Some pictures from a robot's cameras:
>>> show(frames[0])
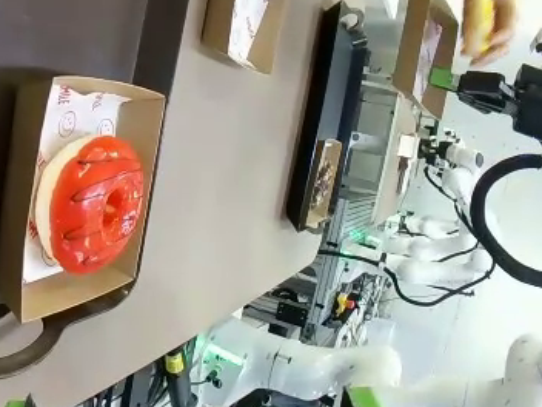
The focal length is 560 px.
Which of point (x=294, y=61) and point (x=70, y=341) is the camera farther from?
point (x=294, y=61)
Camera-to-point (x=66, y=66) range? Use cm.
34 cm
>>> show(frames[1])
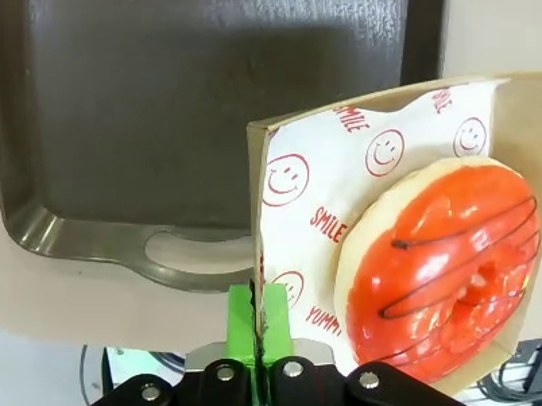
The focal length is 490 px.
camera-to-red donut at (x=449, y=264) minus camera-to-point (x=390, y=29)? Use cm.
-13 cm
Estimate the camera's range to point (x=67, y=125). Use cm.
31 cm
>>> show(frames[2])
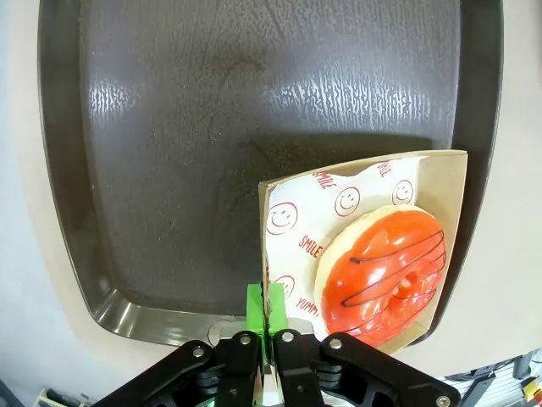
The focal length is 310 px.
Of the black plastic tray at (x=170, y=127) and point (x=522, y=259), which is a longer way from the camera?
point (x=522, y=259)
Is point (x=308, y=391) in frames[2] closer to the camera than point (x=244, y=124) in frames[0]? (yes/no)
yes
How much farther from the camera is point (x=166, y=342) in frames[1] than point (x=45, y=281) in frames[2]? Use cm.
14 cm
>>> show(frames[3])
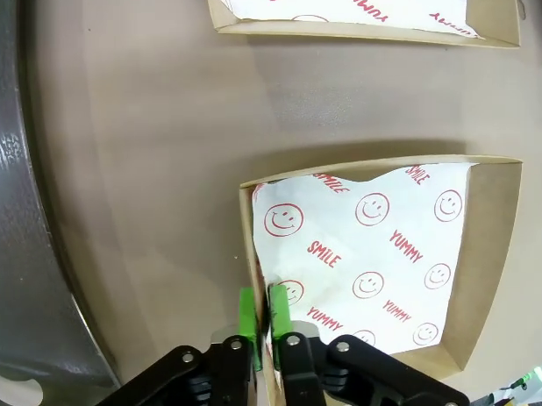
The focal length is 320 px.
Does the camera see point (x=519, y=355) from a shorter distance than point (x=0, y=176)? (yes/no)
no
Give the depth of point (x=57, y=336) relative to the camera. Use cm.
16 cm
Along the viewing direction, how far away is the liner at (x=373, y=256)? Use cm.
16 cm
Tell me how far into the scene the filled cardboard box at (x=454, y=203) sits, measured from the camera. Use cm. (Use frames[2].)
17 cm
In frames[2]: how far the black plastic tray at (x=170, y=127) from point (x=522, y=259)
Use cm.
32 cm
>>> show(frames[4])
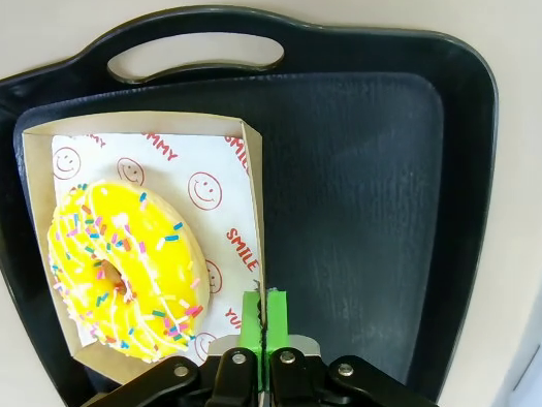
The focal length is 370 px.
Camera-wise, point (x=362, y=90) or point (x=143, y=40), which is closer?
point (x=143, y=40)
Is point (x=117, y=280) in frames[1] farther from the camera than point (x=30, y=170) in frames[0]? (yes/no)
yes
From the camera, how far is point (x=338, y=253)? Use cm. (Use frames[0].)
255 cm
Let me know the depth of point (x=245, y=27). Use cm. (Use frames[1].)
29 cm
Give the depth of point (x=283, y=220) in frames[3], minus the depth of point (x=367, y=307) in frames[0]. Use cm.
-309 cm
